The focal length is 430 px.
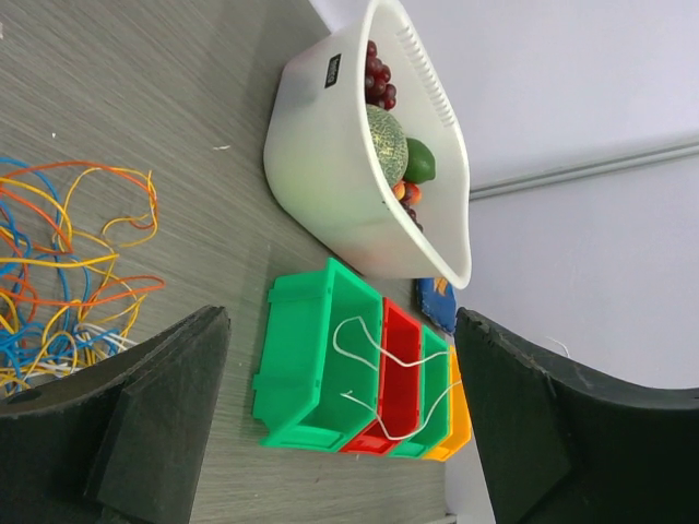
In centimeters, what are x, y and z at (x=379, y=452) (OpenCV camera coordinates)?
(3.7, 23.9, 54.1)

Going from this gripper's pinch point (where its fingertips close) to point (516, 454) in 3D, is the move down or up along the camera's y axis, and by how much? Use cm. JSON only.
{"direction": "down", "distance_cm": 2.5}

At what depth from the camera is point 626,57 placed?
70.9 cm

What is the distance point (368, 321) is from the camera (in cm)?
50.3

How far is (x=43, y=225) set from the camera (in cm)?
27.6

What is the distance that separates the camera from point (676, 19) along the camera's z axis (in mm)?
645

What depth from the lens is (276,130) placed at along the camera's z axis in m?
0.467

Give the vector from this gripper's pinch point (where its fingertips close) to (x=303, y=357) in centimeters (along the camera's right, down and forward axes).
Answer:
(-4.1, 6.8, 25.0)

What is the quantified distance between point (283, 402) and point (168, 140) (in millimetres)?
254

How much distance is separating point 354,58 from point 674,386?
2.568 feet

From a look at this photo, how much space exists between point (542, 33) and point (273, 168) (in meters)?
0.522

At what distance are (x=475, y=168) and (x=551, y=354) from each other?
979mm

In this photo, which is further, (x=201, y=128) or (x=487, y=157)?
(x=487, y=157)

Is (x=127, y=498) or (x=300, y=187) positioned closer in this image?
(x=127, y=498)

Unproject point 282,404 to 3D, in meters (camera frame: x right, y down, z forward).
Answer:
(-0.062, 0.128, 0.391)

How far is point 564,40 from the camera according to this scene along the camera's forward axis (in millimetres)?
690

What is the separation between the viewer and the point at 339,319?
52.7 cm

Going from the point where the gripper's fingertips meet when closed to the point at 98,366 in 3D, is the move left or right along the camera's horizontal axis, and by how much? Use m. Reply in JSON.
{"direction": "left", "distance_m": 0.051}

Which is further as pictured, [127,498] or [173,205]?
[173,205]

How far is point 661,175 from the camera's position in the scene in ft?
2.933

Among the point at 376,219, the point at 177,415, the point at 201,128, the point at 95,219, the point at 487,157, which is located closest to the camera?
the point at 177,415

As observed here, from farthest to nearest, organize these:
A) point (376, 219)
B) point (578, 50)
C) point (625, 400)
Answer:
point (578, 50)
point (376, 219)
point (625, 400)

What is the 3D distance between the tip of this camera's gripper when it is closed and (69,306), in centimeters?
22.6

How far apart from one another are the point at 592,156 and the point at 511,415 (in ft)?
3.338

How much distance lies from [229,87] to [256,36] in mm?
96

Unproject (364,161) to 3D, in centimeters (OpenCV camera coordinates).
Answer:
(1.2, -9.3, 38.7)

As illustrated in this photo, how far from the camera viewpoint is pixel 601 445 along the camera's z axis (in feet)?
0.213
